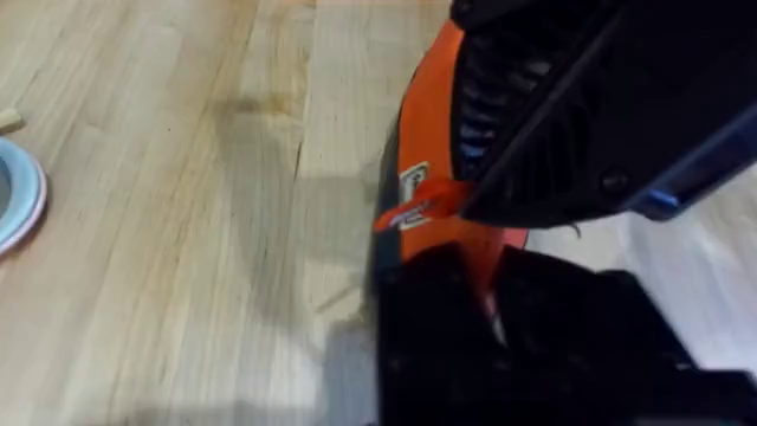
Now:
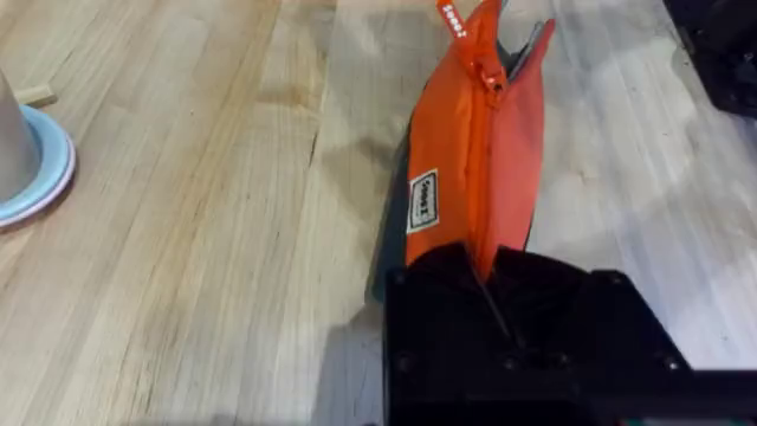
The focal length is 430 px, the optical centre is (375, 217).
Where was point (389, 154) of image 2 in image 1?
[377, 158]
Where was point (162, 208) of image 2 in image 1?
[142, 234]
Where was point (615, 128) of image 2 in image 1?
hidden
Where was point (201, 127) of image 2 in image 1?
[179, 143]
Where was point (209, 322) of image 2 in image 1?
[198, 353]
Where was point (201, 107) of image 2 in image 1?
[178, 121]
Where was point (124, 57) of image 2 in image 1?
[94, 73]
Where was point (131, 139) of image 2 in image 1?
[106, 161]
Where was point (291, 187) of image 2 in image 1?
[277, 202]
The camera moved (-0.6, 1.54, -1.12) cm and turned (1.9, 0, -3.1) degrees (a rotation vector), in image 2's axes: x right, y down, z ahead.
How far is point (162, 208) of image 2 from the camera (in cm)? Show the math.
Match in image 1: (142, 234)
Lens distortion: small
Corrected for the turn = (142, 234) rotated by (-1.9, 0, 3.1) degrees = (141, 236)
Disparity in y = 236 - 208 = 28 px
Pixels from centre = 236 - 217 = 19 px
Depth = (focal length · move down - pixels from centre · move ahead) / disparity = (430 · 1.54 - 19 · (-1.12)) / 28 = (662.2 - (-21.28)) / 28 = 683.48 / 28 = 24.4 cm
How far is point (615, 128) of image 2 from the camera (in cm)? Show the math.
Match in image 1: hidden, so can't triangulate
Depth ≈ 37.8 cm
